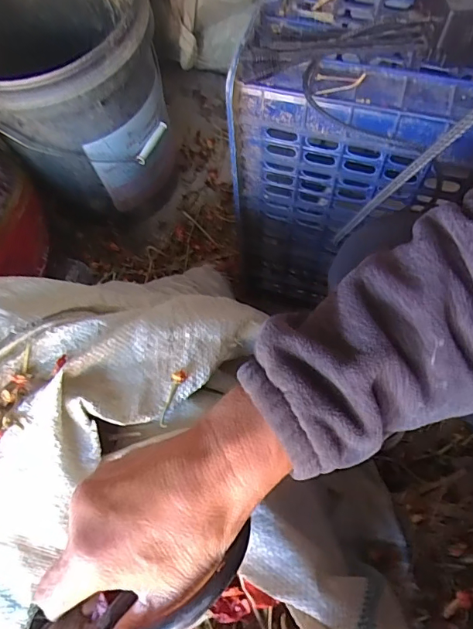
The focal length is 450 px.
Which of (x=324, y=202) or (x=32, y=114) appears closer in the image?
(x=324, y=202)

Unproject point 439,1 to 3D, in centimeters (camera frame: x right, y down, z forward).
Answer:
(16.9, -26.2, 37.4)

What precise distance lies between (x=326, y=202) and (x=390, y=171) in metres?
0.09

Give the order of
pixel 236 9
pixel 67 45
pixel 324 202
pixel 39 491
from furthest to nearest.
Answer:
pixel 236 9
pixel 67 45
pixel 324 202
pixel 39 491

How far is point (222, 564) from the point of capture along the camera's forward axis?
22.9 centimetres

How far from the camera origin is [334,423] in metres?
0.23

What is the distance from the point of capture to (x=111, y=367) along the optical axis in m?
0.36

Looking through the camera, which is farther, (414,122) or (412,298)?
(414,122)

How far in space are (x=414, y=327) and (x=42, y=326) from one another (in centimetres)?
28.7

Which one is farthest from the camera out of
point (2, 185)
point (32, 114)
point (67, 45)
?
point (67, 45)

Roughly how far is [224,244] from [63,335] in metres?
0.55

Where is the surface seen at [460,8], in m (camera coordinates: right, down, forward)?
(0.179, -0.246, 0.359)

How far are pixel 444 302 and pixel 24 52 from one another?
0.81 m

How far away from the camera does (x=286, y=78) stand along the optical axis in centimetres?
40.7

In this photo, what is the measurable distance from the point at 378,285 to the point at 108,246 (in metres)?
0.71

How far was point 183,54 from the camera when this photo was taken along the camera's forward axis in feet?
2.73

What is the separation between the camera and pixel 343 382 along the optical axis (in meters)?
0.23

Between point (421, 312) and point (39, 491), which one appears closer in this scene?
point (421, 312)

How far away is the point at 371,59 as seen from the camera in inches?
16.10

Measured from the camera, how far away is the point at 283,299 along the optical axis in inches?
31.08

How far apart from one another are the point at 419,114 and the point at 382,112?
33 mm

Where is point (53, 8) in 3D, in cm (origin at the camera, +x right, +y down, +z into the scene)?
(-29.5, -49.5, 74.0)

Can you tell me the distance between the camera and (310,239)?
1.986ft
